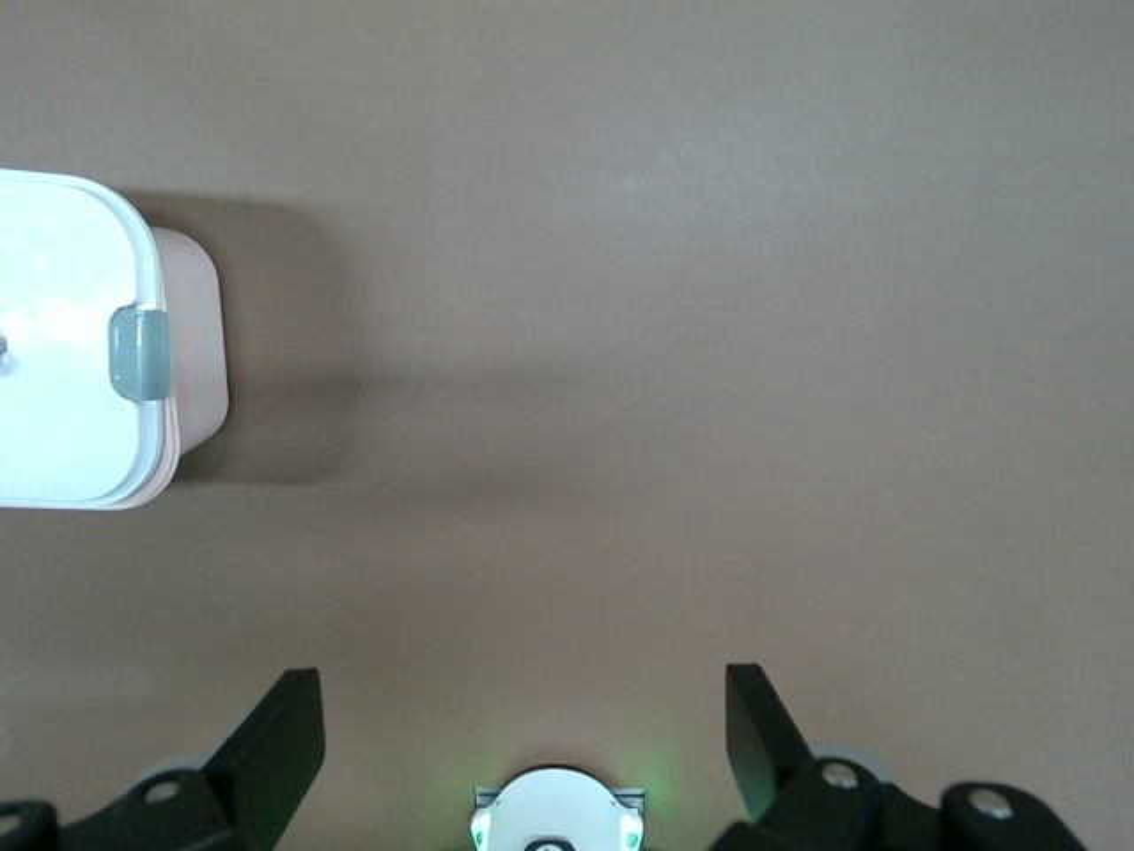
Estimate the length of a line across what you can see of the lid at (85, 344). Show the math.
Actual size ≈ 23.6 cm
Edges: (85, 181), (85, 506)
Size in pixels = 506 - 181 = 325 px
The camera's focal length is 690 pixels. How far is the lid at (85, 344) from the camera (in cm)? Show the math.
Depth = focal length * actual size / size in pixels = 690 * 23.6 / 325 = 50.1 cm
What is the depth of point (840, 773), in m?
0.103
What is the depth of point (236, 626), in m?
0.715
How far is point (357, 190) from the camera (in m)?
0.604
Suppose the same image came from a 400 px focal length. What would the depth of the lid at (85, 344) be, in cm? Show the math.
Depth = focal length * actual size / size in pixels = 400 * 23.6 / 325 = 29.0 cm
